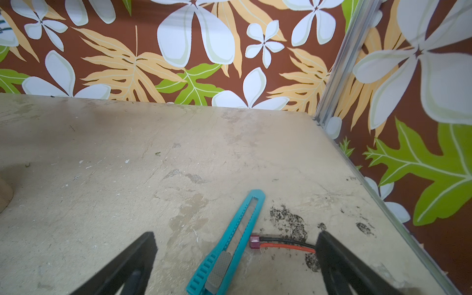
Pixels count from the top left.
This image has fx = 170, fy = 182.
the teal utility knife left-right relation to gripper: left
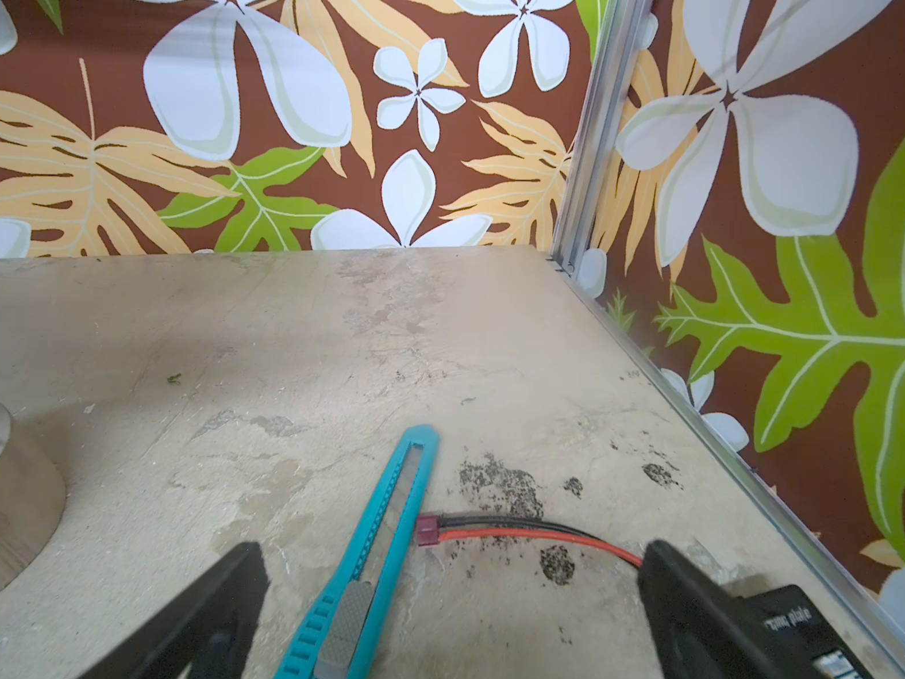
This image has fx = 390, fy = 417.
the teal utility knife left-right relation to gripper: left
